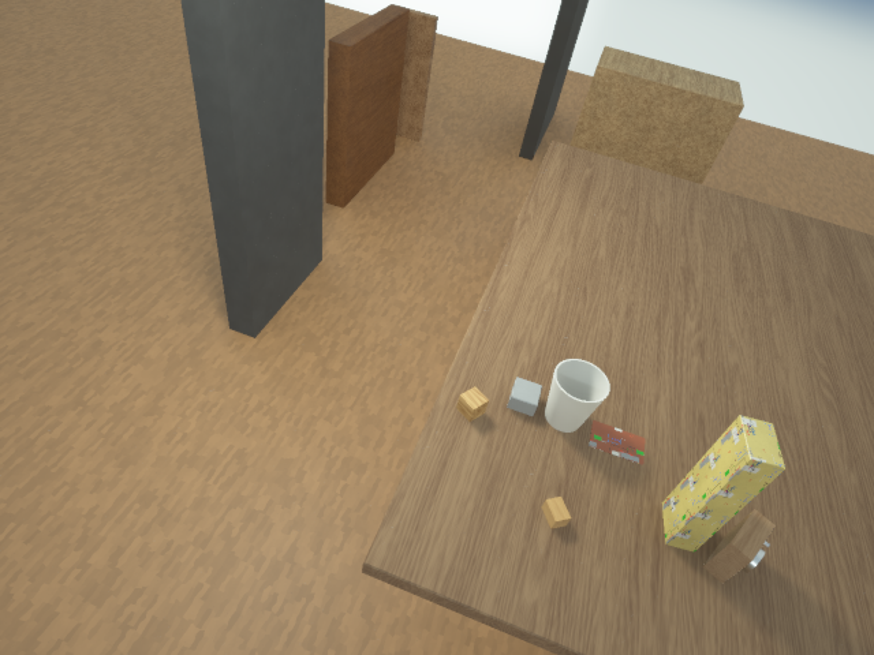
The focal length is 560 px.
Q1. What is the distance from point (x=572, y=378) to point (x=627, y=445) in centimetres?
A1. 13.5

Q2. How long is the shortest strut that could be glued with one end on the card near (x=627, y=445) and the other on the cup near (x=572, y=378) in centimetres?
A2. 1.8

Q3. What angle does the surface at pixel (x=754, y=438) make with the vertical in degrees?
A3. 89

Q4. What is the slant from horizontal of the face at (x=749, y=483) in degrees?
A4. 90

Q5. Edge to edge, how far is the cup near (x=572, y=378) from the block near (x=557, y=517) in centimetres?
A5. 12.5

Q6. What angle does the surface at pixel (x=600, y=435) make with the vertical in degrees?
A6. 90

